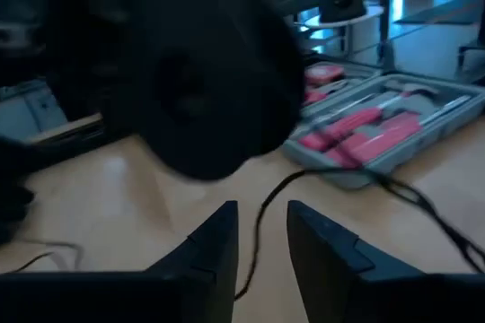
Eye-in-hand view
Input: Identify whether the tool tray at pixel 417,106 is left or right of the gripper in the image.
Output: right
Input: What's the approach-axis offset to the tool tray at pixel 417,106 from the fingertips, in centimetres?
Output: 22.1 cm
